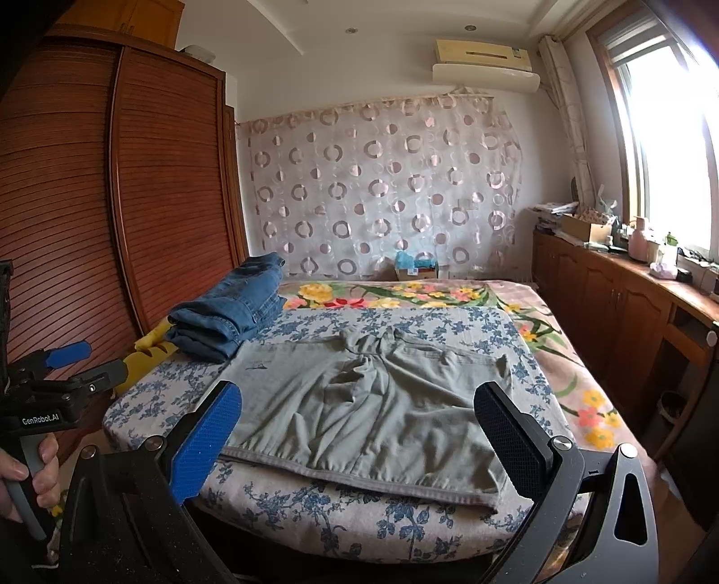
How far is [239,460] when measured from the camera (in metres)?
0.213

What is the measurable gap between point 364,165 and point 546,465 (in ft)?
7.472

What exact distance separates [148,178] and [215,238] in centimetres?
50.9

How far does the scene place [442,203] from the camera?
6.651ft

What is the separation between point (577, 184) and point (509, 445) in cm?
228.4

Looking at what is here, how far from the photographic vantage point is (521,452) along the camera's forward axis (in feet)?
0.240

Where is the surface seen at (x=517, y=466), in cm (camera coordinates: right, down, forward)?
(5.1, 4.9, 7.4)

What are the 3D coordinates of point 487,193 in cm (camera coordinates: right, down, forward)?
(97.1, -91.0, 190.5)

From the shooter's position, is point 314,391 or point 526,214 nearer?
point 314,391

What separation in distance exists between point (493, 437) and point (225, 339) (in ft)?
1.305

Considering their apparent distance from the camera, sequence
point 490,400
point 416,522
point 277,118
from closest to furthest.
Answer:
1. point 490,400
2. point 416,522
3. point 277,118

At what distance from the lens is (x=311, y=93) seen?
6.003 feet

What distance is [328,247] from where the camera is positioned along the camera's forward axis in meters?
2.296

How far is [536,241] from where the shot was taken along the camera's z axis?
189.9 centimetres

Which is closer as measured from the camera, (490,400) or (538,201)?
(490,400)

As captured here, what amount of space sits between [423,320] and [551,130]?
229.0 centimetres

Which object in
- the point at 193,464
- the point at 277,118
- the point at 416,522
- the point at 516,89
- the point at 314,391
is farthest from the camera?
the point at 277,118

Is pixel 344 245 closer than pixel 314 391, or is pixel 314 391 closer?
pixel 314 391

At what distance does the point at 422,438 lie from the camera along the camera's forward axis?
23.1cm

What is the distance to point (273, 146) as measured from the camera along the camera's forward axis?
2.036 metres

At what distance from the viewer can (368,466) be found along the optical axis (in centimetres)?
20.7

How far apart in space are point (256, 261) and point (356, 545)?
58.0cm

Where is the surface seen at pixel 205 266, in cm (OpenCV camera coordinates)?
(-69.6, -21.9, 118.5)
